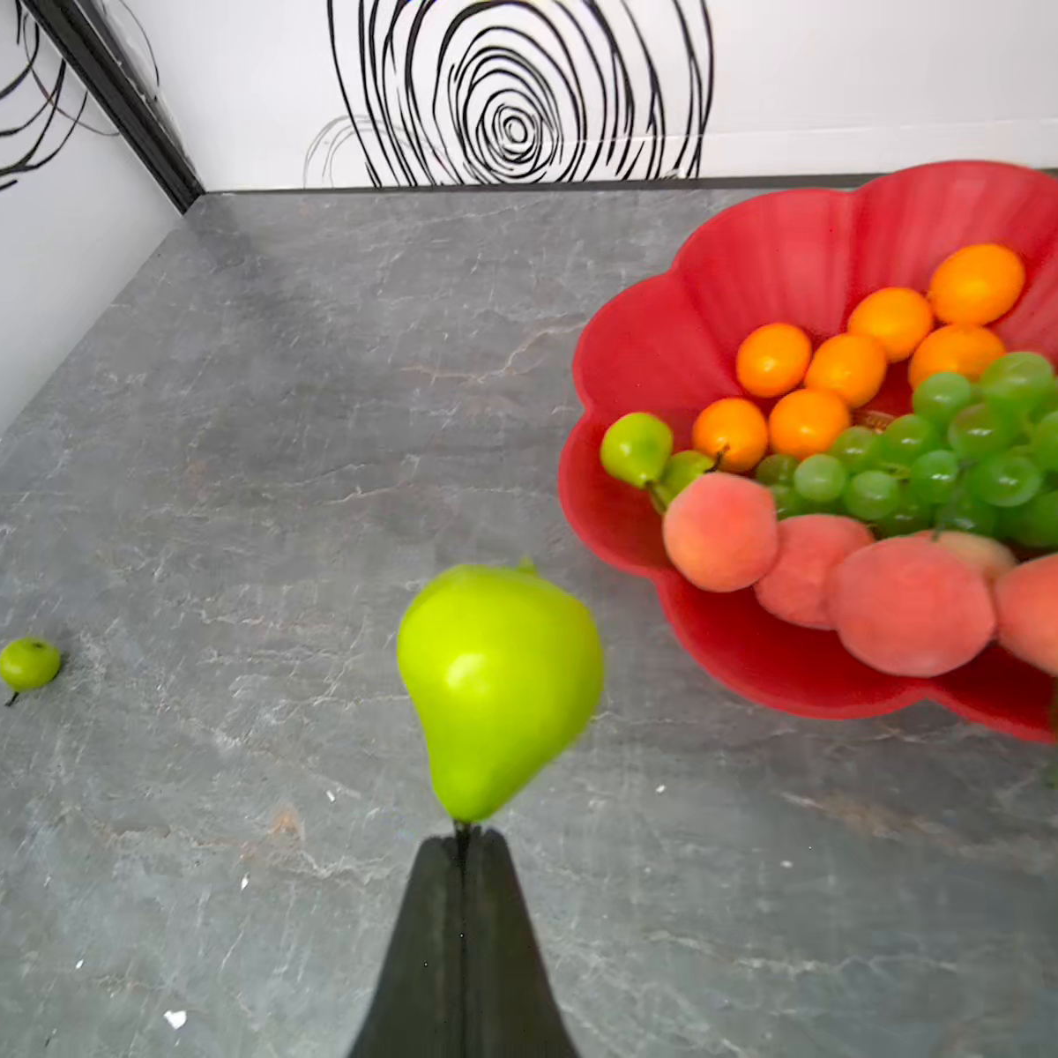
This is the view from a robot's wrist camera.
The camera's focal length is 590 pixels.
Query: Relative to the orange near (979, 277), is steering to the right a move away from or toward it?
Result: toward
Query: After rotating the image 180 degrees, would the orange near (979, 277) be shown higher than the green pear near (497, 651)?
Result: no
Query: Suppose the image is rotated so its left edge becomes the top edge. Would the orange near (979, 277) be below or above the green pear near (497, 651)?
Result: below
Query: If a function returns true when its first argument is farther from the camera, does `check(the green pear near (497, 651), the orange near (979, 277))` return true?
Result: no
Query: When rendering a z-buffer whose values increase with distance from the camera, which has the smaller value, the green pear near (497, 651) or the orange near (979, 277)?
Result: the green pear
